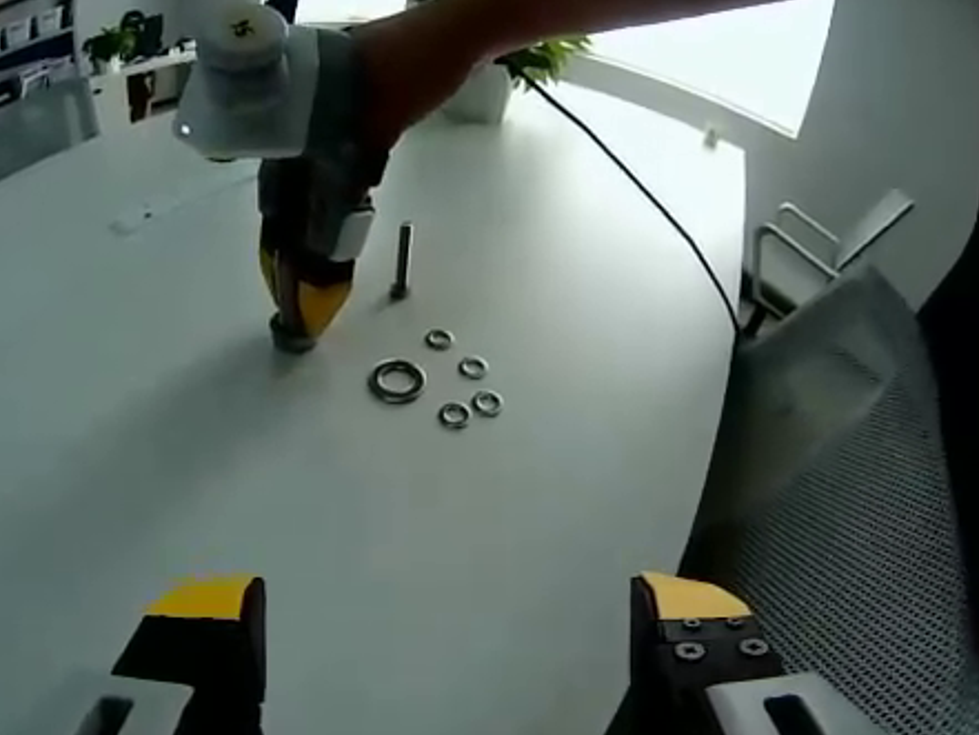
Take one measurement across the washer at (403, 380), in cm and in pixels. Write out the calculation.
Actual span ≈ 3.5 cm
Edge pixels: (369, 380), (425, 380)
Span in pixels = 425 - 369 = 56 px
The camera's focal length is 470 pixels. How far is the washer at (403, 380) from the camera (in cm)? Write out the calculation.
Depth = focal length * actual span / span in pixels = 470 * 3.5 / 56 = 29.4 cm
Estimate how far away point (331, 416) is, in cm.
27.1
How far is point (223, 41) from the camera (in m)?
0.135
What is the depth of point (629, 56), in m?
1.856
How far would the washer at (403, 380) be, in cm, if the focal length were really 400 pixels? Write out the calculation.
Depth = focal length * actual span / span in pixels = 400 * 3.5 / 56 = 25.0 cm
